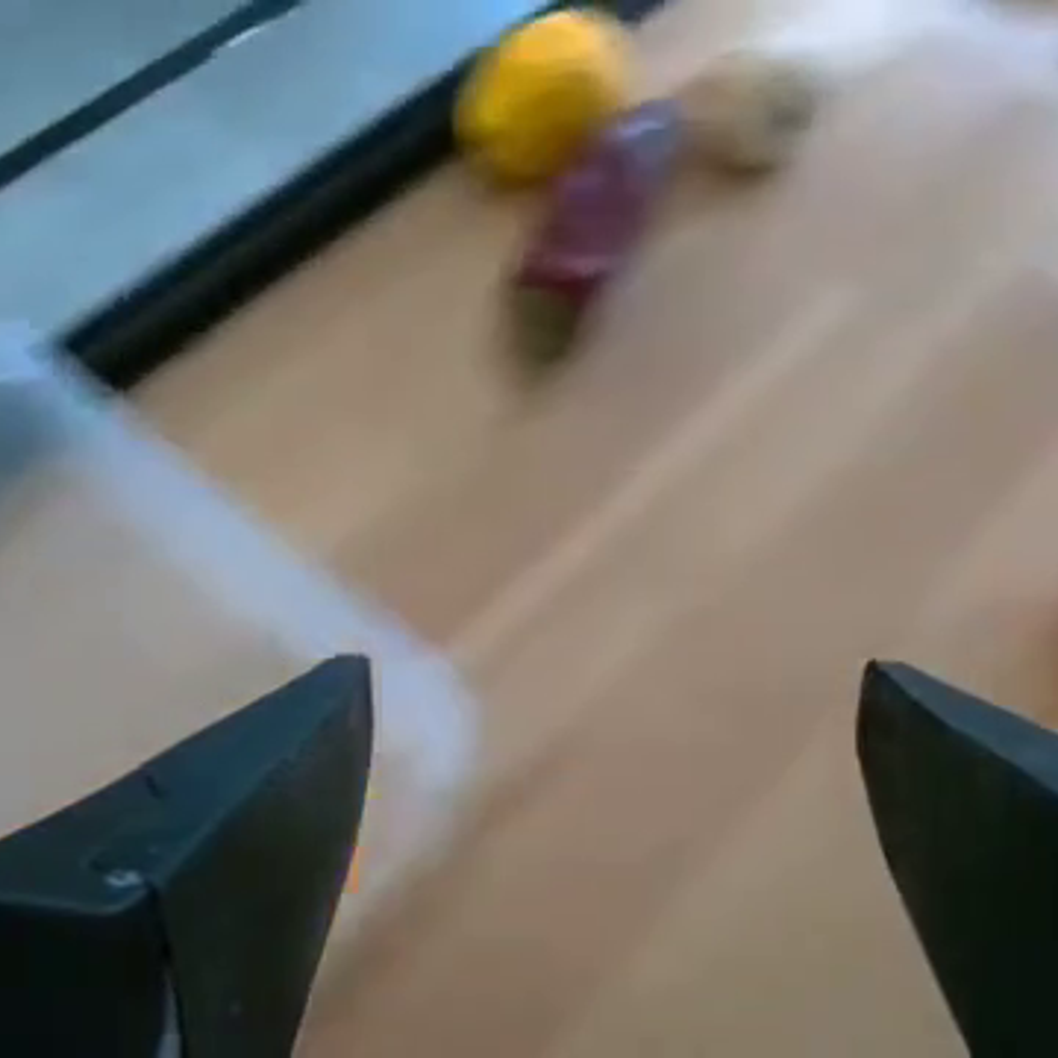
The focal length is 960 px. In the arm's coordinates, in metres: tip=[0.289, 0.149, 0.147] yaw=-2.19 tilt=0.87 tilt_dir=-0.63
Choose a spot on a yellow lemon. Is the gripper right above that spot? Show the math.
Yellow lemon: pixel (548, 86)
Going straight down, the gripper lands at: (542, 917)
Offset right in the picture ≈ 0.006 m
Offset up in the picture ≈ 0.271 m
Picture right, in the arm's axes = (cos(yaw), sin(yaw)) = (cos(-2.19), sin(-2.19)) = (-0.580, -0.814)
Picture up, in the arm's axes = (-sin(yaw), cos(yaw)) = (0.814, -0.580)
Move = offset right · picture right + offset up · picture up = 0.006 · (-0.580, -0.814) + 0.271 · (0.814, -0.580) = (0.217, -0.162) m
Goal = tip + move = (0.289, 0.149) + (0.217, -0.162) = (0.506, -0.013) m
Length of the move = √(0.217² + (-0.162)²) = 0.271 m
Lined up (within 0.02 m)? 0.271 ≥ 0.02, so no
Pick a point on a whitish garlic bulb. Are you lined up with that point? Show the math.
Whitish garlic bulb: pixel (750, 98)
Going straight down, the gripper lands at: (542, 917)
Offset right in the picture ≈ 0.081 m
Offset up in the picture ≈ 0.276 m
Picture right, in the arm's axes = (cos(yaw), sin(yaw)) = (cos(-2.19), sin(-2.19)) = (-0.580, -0.814)
Picture up, in the arm's axes = (-sin(yaw), cos(yaw)) = (0.814, -0.580)
Move = offset right · picture right + offset up · picture up = 0.081 · (-0.580, -0.814) + 0.276 · (0.814, -0.580) = (0.178, -0.226) m
Goal = tip + move = (0.289, 0.149) + (0.178, -0.226) = (0.467, -0.077) m
Length of the move = √(0.178² + (-0.226)²) = 0.288 m
Lined up (within 0.02 m)? 0.288 ≥ 0.02, so no
